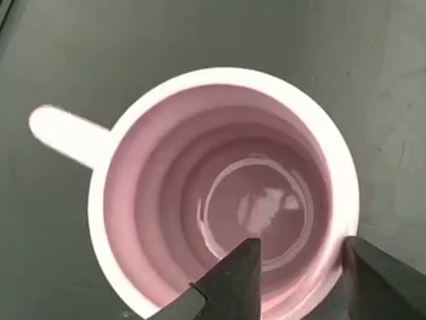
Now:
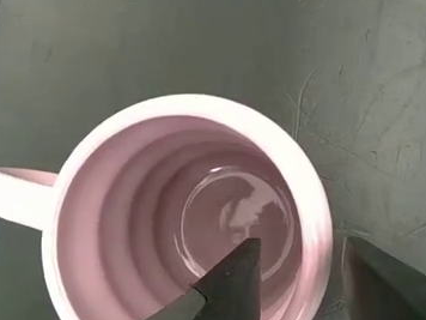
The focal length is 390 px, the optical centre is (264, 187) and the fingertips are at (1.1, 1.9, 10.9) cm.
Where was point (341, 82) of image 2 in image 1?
[349, 83]
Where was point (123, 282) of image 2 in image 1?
[160, 259]
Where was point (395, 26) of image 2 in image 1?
[400, 34]
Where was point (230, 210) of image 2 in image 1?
[249, 201]
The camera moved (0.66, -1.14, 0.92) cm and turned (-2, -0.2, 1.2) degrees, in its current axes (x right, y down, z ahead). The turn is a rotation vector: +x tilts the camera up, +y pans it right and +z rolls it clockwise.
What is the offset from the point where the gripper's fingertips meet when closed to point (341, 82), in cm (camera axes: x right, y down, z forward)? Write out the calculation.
Same point in image 1: (349, 83)
Lens distortion: small
With the camera's turn undone = (349, 83) rotated by (2, 0.2, -1.2) degrees = (349, 66)
Parallax in y = 66 - 82 = -16 px
Pixels from centre = 66 - 187 = -121 px
Depth = (focal length * move down - pixels from centre * move ahead) / parallax = (390 * (-1.14) - (-121) * 0.92) / (-16) = (-444.6 - (-111.32)) / (-16) = -333.28 / (-16) = 20.8 cm
Right of the camera = (x - centre x) * depth / focal length = (341 - 264) * 20.8 / 390 = 4.1 cm
Down from the camera = (y - centre y) * depth / focal length = (82 - 187) * 20.8 / 390 = -5.6 cm
Offset = (right, down, depth) - fingertips = (4.1, -5.6, 20.8) - (1.1, 1.9, 10.9) = (3.0, -7.5, 9.9) cm
Between the fingers? no
